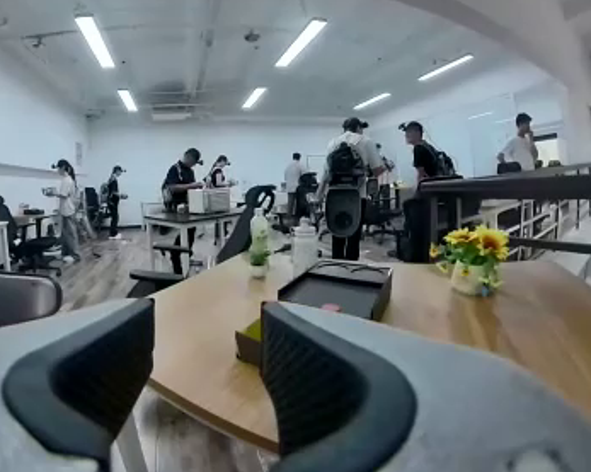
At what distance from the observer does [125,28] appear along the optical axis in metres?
2.092

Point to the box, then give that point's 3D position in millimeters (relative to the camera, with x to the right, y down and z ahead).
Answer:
(326, 292), at (70, 127, 614)

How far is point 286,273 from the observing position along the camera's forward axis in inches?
35.61

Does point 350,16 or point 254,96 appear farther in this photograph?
point 254,96

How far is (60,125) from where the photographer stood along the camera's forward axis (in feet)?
10.696

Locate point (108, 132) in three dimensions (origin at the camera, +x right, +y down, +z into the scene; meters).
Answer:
(-4.115, -2.240, 4.378)

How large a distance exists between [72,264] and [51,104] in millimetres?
3137

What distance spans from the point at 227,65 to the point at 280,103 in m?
1.738

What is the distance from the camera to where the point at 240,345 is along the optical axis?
17.65 inches

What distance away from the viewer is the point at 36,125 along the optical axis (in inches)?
98.51

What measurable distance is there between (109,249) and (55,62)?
11.119 feet

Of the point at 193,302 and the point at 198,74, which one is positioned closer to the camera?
the point at 193,302

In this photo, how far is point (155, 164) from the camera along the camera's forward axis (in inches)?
192.28

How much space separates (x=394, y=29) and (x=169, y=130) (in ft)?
16.209

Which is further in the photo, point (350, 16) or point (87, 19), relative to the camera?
point (350, 16)

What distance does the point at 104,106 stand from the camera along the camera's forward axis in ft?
13.407

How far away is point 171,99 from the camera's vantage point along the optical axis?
15.373 ft

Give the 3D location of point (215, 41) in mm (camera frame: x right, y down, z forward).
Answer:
(-1105, -3089, 3231)
